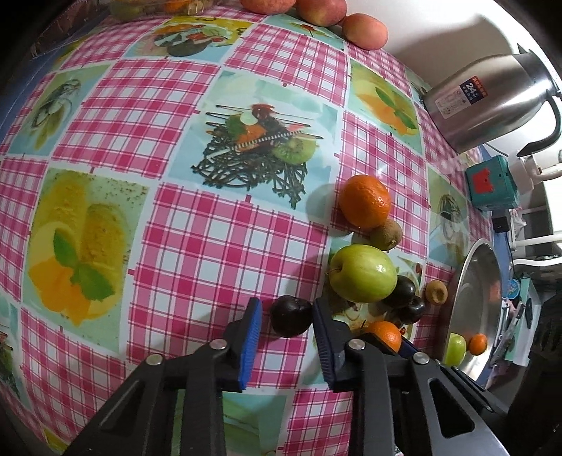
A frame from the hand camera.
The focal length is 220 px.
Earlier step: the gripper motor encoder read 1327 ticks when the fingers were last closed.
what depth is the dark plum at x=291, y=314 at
12.0 centimeters.
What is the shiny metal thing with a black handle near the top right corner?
It looks like a stainless steel jug or kettle.
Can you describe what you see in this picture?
A black gripper is closing around a small dark round item on a table with a checked, fruit-printed cloth, with fruit, a metal bowl and a steel jug nearby.
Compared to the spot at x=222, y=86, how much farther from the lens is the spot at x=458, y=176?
10.3 centimeters.
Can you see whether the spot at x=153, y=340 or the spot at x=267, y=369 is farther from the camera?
The more distant is the spot at x=267, y=369.
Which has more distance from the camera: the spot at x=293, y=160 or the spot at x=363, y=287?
The spot at x=293, y=160, it's more distant.
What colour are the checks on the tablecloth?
Pinkish red and white.
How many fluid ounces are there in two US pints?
There are 32 US fluid ounces in two US pints.
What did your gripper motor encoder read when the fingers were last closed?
1327 ticks.
